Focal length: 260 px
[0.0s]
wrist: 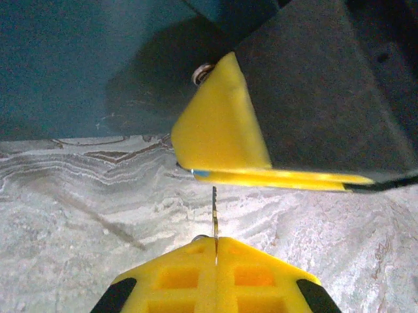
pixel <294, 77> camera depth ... 6.4 cm
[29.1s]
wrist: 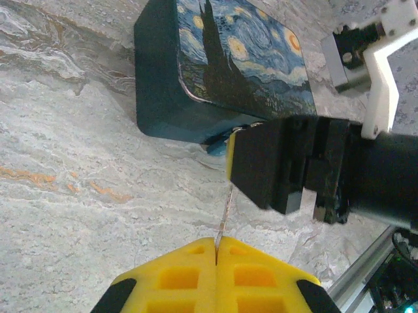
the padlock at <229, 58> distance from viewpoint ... 20.1 cm
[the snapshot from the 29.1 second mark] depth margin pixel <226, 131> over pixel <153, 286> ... 16.5 cm
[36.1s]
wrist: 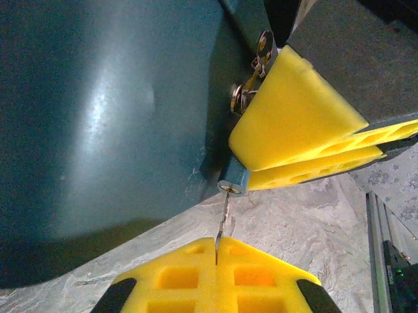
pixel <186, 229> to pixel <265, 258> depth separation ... 13.0 cm
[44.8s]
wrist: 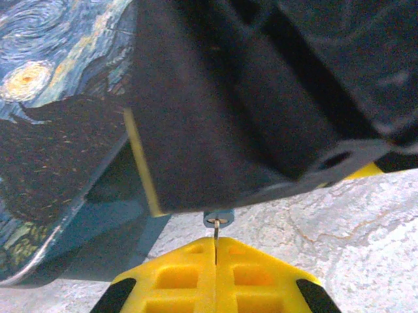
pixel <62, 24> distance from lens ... 12.1 cm
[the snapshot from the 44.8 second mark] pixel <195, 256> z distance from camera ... 7.5 cm
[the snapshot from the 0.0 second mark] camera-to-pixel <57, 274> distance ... 9.9 cm
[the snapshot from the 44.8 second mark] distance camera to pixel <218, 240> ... 8.5 cm
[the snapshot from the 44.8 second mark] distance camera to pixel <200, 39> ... 4.8 cm
